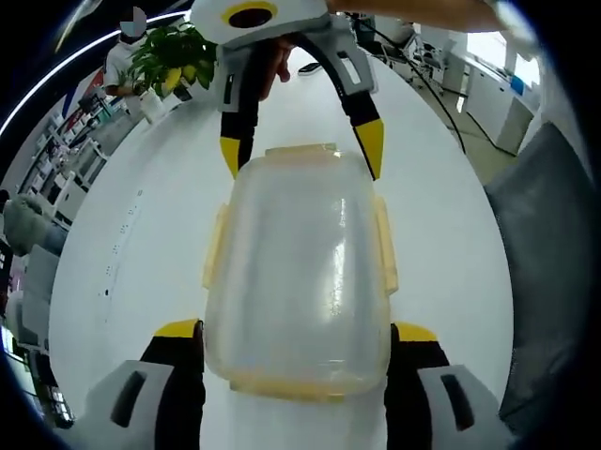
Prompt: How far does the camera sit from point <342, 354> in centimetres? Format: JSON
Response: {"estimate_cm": 8.2}

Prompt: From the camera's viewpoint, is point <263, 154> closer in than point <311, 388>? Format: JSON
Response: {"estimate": false}

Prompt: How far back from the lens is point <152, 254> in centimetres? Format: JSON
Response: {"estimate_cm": 22.6}

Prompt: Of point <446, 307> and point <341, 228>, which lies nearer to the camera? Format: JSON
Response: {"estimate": "point <341, 228>"}

